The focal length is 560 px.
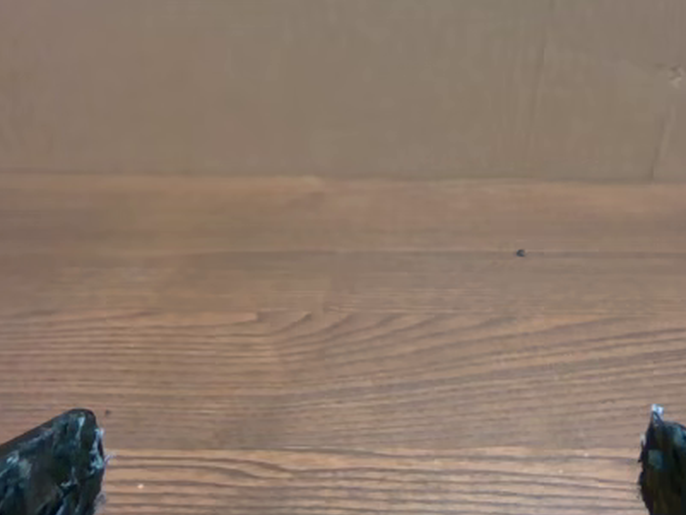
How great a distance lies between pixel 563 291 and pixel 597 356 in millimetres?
75

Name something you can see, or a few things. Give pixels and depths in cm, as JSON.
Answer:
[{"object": "cardboard wall", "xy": [348, 41], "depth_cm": 55.1}]

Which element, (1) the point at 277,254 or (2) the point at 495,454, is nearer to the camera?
(2) the point at 495,454

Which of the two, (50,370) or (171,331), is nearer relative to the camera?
(50,370)

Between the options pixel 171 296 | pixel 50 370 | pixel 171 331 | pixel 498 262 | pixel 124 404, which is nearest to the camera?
pixel 124 404

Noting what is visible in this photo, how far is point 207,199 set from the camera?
572 millimetres

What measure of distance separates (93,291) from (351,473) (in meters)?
0.26

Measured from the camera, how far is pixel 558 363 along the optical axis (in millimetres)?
351

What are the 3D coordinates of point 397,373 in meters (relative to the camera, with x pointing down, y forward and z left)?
(0.073, 0.348, -0.035)

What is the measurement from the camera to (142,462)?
298mm

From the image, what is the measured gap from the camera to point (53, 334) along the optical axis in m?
0.39

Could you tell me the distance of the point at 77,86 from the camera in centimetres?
59.1

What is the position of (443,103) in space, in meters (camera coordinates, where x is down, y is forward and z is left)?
(-0.161, 0.574, -0.106)

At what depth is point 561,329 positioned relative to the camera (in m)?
0.38

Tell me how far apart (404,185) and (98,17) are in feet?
1.14

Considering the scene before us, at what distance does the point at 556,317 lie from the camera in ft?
1.28

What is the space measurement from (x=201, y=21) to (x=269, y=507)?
461mm

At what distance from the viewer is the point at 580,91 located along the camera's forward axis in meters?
0.56
